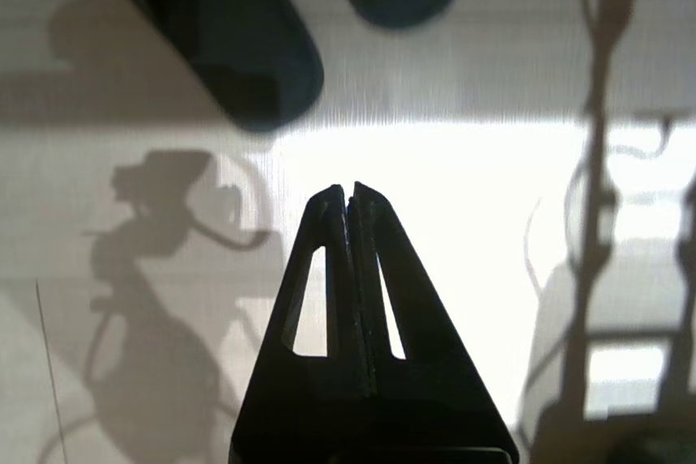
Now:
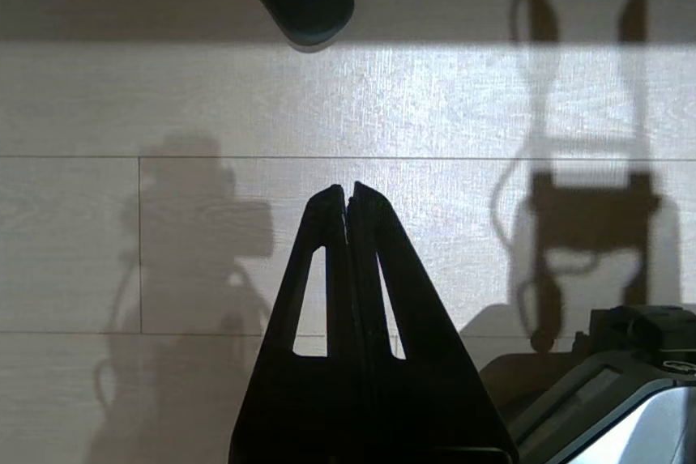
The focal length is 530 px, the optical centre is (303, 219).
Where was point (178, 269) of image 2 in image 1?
[106, 414]
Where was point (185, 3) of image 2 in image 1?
[76, 68]
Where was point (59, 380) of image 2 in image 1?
out of view
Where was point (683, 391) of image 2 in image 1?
out of view
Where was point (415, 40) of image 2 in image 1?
[409, 115]
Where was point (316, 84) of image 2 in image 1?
[273, 180]
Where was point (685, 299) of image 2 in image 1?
out of view
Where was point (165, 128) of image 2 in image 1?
[67, 244]
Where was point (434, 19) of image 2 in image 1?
[437, 86]
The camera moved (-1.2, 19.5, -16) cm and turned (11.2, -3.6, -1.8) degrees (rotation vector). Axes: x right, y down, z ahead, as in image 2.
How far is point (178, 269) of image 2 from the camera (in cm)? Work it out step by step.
In image 1: (106, 414)
Lens distortion: small
Corrected for the turn = (106, 414) rotated by (-11.2, 3.6, 1.8) degrees = (118, 530)
Disparity in y = 530 - 269 = 261 px
Pixels from centre = 530 - 219 = 311 px
Depth = (focal length * move down - pixels from centre * move ahead) / disparity = (530 * 19.5 - 311 * (-16)) / 261 = (10335 - (-4976)) / 261 = 15311 / 261 = 58.7 cm
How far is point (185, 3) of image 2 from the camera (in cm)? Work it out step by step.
In image 1: (76, 68)
Lens distortion: small
Corrected for the turn = (76, 68) rotated by (-11.2, 3.6, 1.8) degrees = (125, 172)
Disparity in y = 172 - 3 = 169 px
Pixels from centre = 172 - 219 = -47 px
Depth = (focal length * move down - pixels from centre * move ahead) / disparity = (530 * 19.5 - (-47) * (-16)) / 169 = (10335 - 752) / 169 = 9583 / 169 = 56.7 cm
